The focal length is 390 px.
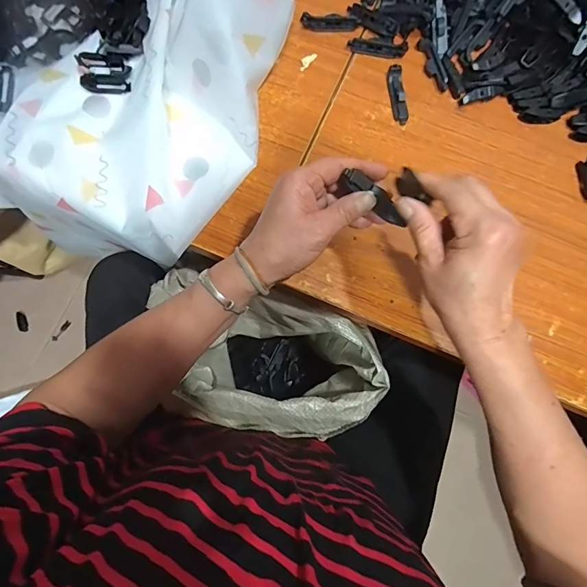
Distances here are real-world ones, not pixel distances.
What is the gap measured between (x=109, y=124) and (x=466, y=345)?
0.474m

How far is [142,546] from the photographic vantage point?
0.227 metres

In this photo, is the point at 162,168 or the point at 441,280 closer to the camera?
the point at 441,280

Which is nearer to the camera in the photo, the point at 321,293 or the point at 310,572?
the point at 310,572

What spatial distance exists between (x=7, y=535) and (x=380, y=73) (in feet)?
1.854

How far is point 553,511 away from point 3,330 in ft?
3.802

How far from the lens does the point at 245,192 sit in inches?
18.28

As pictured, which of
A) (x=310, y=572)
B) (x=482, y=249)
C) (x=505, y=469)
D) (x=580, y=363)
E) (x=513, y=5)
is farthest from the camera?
(x=513, y=5)

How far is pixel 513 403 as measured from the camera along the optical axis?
0.928 ft

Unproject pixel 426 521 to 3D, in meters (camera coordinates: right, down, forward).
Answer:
(0.168, 0.289, 0.492)

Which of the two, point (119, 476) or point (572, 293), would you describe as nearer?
point (119, 476)

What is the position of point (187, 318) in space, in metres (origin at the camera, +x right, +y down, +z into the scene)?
(-0.091, 0.022, 0.335)

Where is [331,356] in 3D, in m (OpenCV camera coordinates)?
(0.060, 0.100, 0.614)

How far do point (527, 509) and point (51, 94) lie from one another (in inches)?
25.05

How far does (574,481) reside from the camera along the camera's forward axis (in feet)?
0.915

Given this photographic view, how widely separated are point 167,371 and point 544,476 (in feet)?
0.997

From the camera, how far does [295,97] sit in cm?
49.1

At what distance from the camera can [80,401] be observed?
0.316 meters

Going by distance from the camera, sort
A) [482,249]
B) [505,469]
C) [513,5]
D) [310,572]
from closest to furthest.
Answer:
[310,572] < [482,249] < [505,469] < [513,5]

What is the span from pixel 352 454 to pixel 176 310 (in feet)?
1.149

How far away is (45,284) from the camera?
1.007 metres

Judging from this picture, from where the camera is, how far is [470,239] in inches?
10.53

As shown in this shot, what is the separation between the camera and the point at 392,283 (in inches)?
17.52
